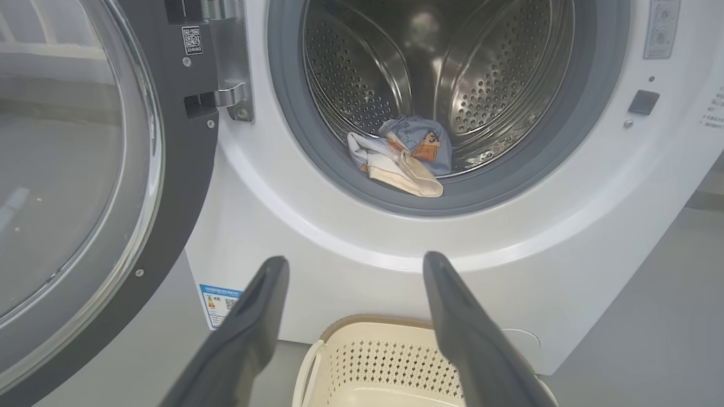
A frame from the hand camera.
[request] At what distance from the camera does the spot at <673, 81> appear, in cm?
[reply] 29.3 cm
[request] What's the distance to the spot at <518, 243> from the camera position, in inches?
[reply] 16.0 in
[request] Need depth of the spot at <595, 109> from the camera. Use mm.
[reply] 314 mm
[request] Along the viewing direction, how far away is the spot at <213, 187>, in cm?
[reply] 38.9 cm
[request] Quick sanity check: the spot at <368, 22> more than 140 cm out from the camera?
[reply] no
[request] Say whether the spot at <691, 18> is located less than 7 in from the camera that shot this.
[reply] no
